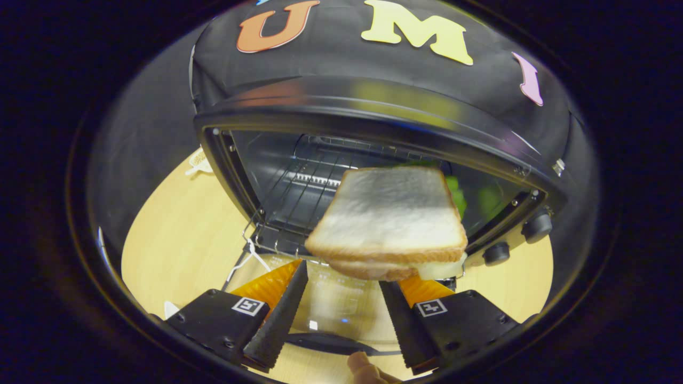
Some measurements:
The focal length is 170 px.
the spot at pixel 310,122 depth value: 6.5 centimetres
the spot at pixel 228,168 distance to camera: 12.4 centimetres
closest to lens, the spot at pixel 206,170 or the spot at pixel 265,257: the spot at pixel 265,257
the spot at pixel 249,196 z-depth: 15.8 centimetres
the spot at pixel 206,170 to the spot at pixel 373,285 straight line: 42.7 centimetres
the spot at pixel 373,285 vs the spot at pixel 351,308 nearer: the spot at pixel 351,308
